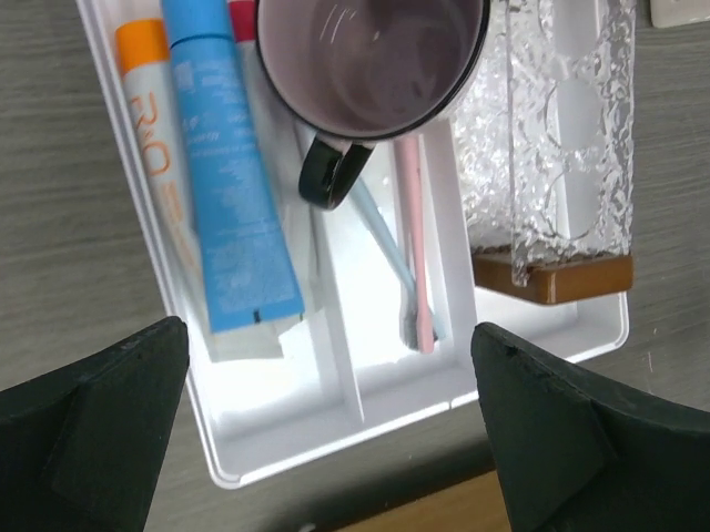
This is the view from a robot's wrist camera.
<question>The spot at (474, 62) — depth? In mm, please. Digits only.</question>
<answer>171</answer>
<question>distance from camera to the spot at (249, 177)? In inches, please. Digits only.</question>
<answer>8.2</answer>
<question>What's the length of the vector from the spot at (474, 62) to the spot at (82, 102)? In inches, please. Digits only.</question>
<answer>7.2</answer>
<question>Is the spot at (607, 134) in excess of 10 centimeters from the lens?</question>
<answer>yes</answer>
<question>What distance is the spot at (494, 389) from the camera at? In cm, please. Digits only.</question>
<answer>12.6</answer>
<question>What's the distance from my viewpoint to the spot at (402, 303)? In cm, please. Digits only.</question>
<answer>29.6</answer>
